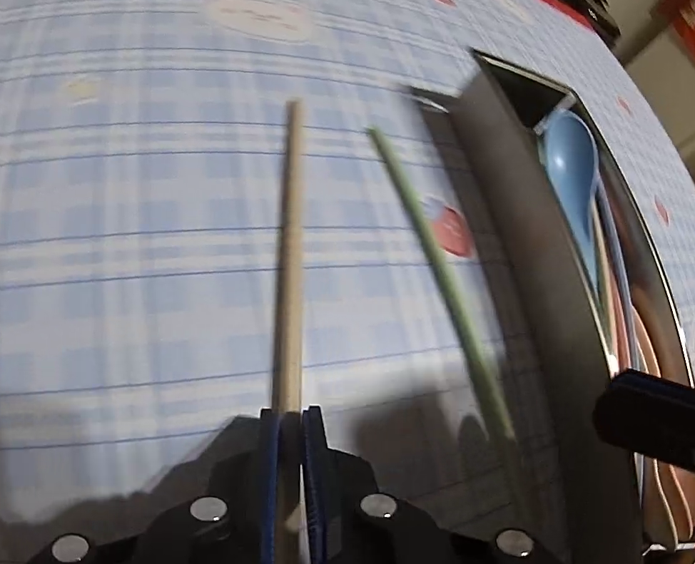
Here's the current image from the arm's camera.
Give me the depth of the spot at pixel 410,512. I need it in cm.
7.4
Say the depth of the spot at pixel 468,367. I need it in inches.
6.5
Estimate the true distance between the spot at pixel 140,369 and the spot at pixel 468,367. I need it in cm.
11.8
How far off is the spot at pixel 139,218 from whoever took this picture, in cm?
13.4
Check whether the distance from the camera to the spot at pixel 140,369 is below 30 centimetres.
Yes.
